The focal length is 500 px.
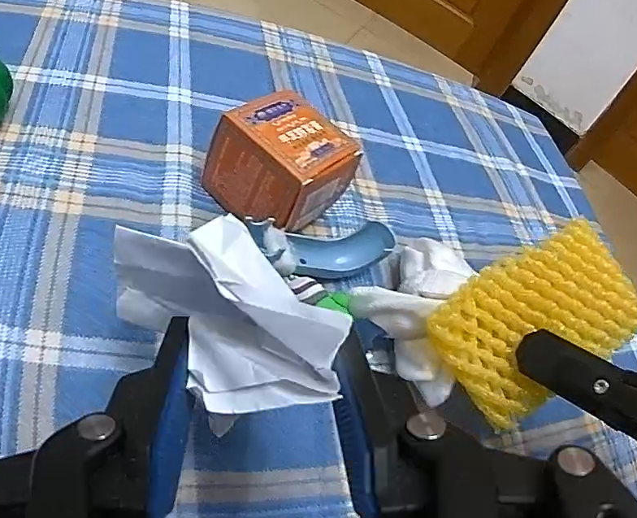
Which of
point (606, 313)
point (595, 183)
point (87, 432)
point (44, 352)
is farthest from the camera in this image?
point (595, 183)

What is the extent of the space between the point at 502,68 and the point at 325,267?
1716mm

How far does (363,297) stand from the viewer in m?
0.194

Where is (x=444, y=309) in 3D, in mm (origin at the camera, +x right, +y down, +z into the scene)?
(49, 20, 188)

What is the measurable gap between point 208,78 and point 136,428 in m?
0.240

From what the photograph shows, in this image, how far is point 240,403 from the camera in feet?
0.380

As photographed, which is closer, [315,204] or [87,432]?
[87,432]

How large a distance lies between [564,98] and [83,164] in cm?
182.6

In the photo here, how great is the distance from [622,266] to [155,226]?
5.733ft

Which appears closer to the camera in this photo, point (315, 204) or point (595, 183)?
point (315, 204)

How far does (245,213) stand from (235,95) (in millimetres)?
96

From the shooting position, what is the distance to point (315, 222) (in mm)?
243

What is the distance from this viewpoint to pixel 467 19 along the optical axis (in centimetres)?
174.9

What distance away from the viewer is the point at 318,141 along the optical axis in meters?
0.205

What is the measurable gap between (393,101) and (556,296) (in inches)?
8.28

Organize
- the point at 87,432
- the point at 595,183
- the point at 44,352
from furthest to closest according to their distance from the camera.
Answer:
1. the point at 595,183
2. the point at 44,352
3. the point at 87,432

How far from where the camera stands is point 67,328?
6.40 inches

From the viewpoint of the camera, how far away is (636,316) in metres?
0.171

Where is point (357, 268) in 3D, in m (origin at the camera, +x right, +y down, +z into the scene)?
(0.017, 0.004, 0.222)

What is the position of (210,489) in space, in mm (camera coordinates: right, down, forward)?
(-34, 78, 153)

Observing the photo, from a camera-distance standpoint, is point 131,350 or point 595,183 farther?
point 595,183

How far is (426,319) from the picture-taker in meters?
0.190

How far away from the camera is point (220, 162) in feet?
0.685
